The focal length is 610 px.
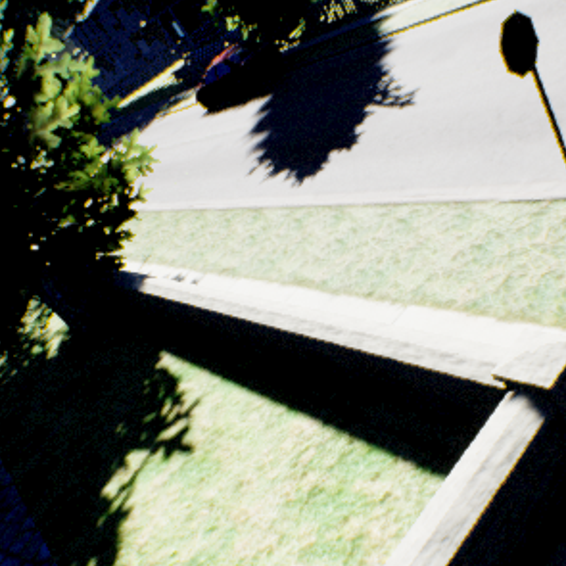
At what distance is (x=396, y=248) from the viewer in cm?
809

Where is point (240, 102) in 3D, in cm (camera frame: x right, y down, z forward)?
(-157, -708, 2460)

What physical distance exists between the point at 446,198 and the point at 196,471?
15.9 feet

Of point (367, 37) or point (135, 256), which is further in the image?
point (367, 37)

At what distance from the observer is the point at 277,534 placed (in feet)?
17.8

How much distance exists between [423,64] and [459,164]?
6.39m

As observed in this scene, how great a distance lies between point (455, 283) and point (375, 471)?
7.95ft

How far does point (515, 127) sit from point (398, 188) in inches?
78.3

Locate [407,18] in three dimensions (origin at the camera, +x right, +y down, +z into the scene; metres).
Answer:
(3.98, -8.29, 19.31)

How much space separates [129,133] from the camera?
3732 cm

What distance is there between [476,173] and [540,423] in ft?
18.6

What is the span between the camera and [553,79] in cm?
979

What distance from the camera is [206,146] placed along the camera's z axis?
70.0 ft

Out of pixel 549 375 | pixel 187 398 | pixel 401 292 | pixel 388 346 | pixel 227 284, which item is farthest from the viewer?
pixel 227 284

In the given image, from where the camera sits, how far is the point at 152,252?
14387 millimetres

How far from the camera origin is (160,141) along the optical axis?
1112 inches

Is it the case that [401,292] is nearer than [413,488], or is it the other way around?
[413,488]

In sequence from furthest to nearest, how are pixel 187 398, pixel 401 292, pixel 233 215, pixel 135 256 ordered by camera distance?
pixel 135 256, pixel 233 215, pixel 187 398, pixel 401 292

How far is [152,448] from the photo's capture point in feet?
25.6

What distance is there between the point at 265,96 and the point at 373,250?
15.7 metres

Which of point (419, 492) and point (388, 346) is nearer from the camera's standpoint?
point (419, 492)

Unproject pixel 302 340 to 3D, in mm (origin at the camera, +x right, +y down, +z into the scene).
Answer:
(226, 621, 6566)

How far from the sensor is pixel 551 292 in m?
5.70
